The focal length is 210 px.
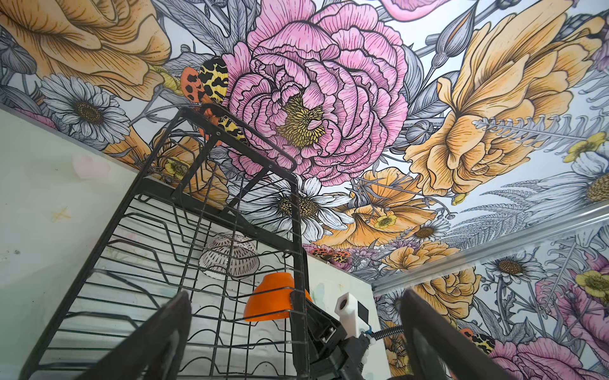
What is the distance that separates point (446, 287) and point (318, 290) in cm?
46.2

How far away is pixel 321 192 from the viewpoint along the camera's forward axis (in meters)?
0.521

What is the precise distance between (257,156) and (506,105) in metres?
0.447

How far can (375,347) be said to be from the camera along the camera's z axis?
0.684 meters

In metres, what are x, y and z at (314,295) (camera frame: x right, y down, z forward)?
(0.051, 0.303, 0.613)

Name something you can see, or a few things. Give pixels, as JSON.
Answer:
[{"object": "white patterned bowl", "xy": [229, 260]}]

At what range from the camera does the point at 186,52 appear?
319mm

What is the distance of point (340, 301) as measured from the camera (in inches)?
14.65

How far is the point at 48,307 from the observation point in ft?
0.919

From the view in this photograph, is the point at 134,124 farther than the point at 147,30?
Yes

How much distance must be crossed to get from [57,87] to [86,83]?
0.053 metres

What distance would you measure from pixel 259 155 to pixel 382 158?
0.265 metres

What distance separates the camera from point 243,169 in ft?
1.546

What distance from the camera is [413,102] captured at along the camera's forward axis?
375mm

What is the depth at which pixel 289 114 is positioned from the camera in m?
0.386

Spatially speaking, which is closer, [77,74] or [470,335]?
[77,74]

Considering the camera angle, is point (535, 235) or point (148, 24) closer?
point (148, 24)

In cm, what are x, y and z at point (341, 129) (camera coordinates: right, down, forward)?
(8.5, -9.6, 40.7)
